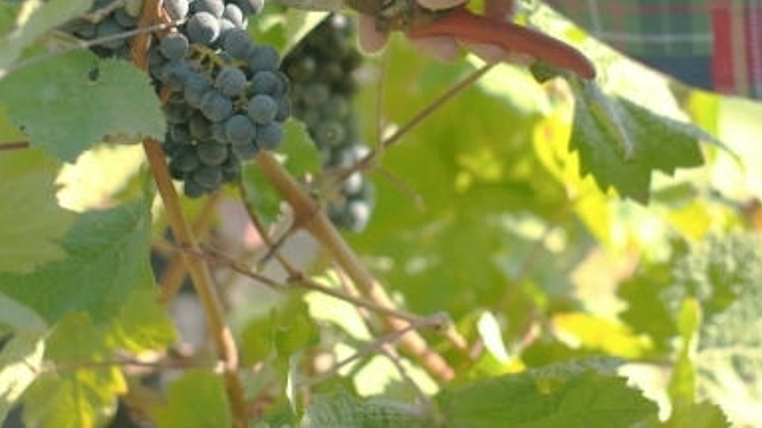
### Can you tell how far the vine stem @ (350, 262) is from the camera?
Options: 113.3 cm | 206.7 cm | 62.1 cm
113.3 cm

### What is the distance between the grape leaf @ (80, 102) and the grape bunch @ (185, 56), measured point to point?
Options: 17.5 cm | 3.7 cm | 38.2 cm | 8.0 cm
8.0 cm

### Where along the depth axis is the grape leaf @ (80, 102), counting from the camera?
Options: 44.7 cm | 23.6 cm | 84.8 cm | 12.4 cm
84.8 cm

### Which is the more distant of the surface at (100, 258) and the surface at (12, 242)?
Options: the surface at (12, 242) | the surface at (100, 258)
the surface at (100, 258)

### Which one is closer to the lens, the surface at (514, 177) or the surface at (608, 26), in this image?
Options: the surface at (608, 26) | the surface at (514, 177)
the surface at (608, 26)

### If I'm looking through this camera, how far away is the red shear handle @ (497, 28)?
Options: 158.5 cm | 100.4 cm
100.4 cm

